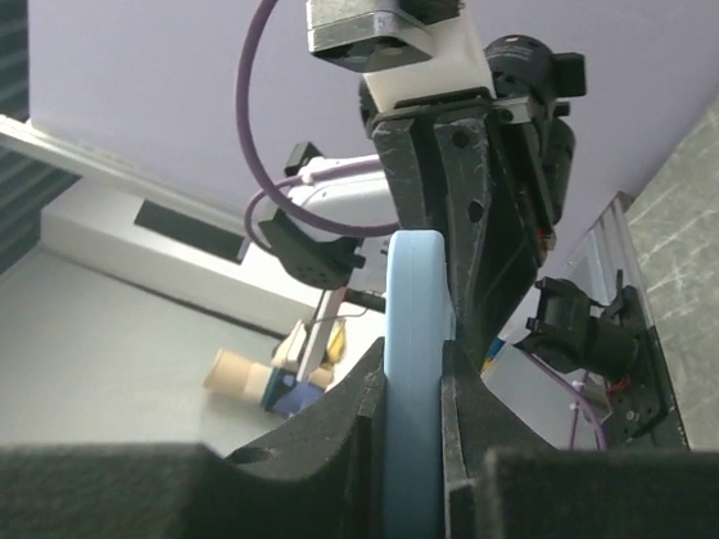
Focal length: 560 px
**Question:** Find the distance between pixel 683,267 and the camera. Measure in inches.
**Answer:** 22.9 inches

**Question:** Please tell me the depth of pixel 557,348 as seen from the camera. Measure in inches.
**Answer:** 22.2 inches

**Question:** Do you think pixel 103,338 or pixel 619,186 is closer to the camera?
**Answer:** Pixel 619,186

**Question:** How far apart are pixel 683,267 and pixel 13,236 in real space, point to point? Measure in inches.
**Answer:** 146.1 inches

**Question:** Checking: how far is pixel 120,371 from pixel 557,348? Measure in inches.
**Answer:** 121.6 inches

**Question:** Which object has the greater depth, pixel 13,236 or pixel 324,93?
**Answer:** Pixel 13,236

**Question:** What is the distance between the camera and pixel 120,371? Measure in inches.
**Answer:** 127.1 inches

